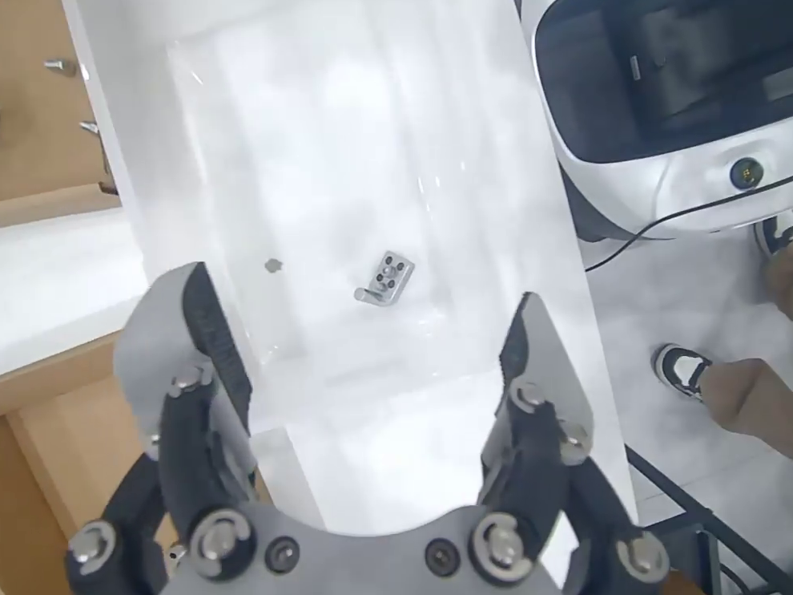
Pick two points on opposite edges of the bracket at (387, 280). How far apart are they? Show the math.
Physical size ~ 4.6 cm
Edge pixels: (369, 304), (406, 258)
Size in the image = sqrt((406 - 369)**2 + (304 - 258)**2) = 59 px
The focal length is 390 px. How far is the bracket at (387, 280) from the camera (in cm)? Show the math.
Distance from the camera = focal length * physical size / size in the image = 390 * 4.6 / 59 = 30.4 cm
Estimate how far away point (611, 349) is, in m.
0.902
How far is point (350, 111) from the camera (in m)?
0.290
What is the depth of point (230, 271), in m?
0.306
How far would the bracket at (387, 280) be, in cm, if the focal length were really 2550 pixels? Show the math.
Distance from the camera = focal length * physical size / size in the image = 2550 * 4.6 / 59 = 198.8 cm
